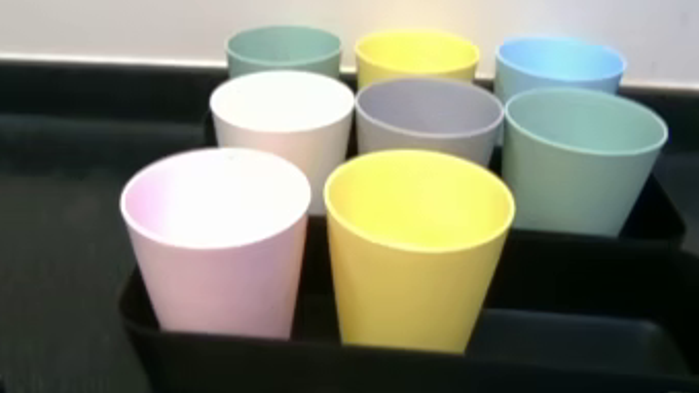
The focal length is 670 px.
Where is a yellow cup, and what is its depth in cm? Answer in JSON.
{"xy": [418, 204], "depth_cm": 33.7}
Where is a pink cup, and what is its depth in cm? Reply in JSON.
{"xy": [212, 204], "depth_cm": 33.4}
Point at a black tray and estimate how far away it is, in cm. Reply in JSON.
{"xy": [615, 328], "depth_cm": 35.7}
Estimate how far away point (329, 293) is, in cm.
37.5
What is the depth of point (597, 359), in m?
0.340
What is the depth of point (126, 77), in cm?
56.5
